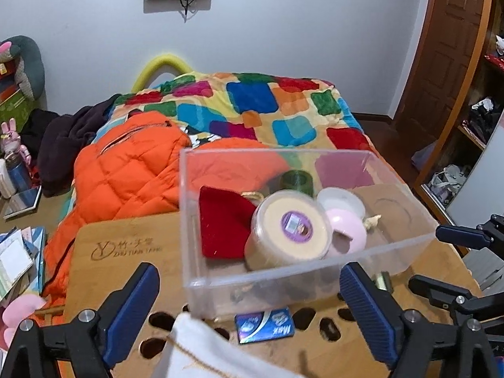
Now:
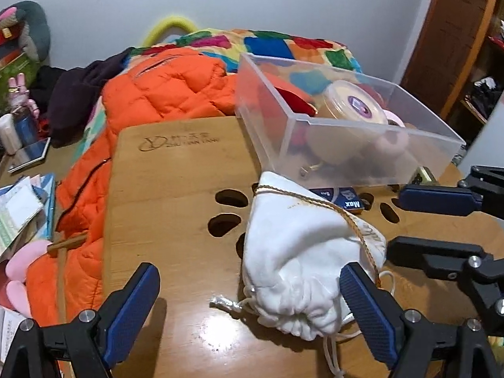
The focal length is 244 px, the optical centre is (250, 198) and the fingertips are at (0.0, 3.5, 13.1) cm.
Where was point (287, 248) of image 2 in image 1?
out of view
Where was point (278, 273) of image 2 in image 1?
out of view
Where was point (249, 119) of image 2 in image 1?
[186, 232]
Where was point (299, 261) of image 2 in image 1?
out of view
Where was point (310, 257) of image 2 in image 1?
out of view
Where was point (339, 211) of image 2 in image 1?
[227, 377]
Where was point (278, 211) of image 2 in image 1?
[174, 368]
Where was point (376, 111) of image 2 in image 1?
[320, 226]
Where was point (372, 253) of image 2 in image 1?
out of view
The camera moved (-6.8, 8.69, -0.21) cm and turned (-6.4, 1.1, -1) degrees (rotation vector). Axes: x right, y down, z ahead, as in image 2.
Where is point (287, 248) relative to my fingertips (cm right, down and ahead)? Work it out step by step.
Same point in image 1: out of view, so can't triangulate
Depth by eye ≈ 11.6 cm
Right of the camera = (x - centre x) * depth / focal length = (287 - 250) * 11.6 / 244 = 1.8 cm
Down from the camera = (y - centre y) * depth / focal length = (248 - 198) * 11.6 / 244 = 2.4 cm
From the fingertips = (right, down, depth) - fingertips = (1.8, 2.4, 11.6) - (0.0, 3.5, 13.1) = (1.8, -1.1, -1.5) cm
Is that point where the fingertips would close? maybe
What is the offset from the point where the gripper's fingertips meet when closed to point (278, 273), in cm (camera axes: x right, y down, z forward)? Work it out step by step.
Same point in image 1: out of view, so can't triangulate
Depth by eye ≈ 11.2 cm
Right of the camera ≈ 1.4 cm
Down from the camera ≈ 3.6 cm
From the fingertips = (right, down, depth) - fingertips = (1.4, 3.6, 11.2) - (0.0, 3.5, 13.1) = (1.4, 0.1, -1.9) cm
Is that point where the fingertips would close? yes
